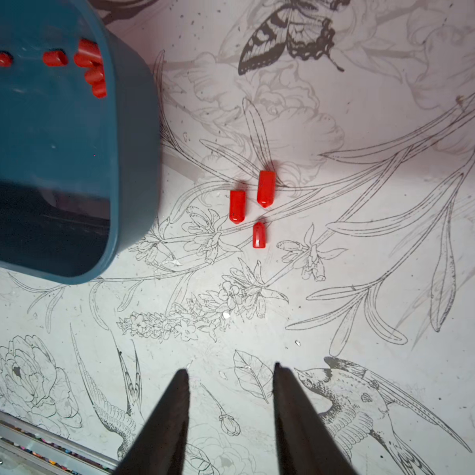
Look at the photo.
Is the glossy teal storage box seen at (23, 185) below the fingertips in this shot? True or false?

false

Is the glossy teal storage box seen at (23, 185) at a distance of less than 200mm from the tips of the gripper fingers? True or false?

false

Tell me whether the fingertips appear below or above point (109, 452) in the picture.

above

